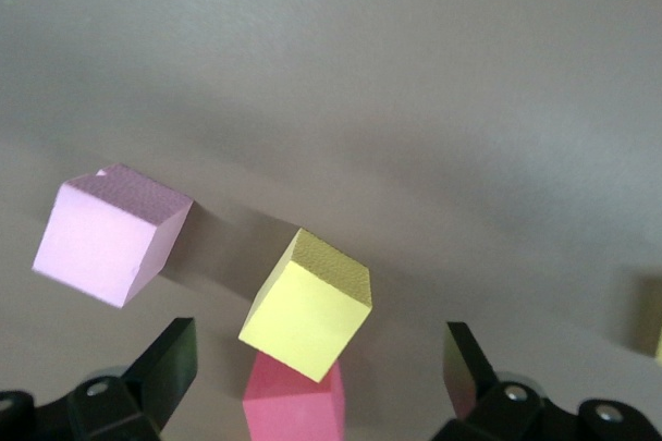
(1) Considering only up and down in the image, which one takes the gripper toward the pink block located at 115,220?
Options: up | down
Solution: up
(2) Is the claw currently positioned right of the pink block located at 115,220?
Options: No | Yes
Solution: Yes
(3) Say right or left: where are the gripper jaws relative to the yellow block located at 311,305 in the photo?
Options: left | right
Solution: right
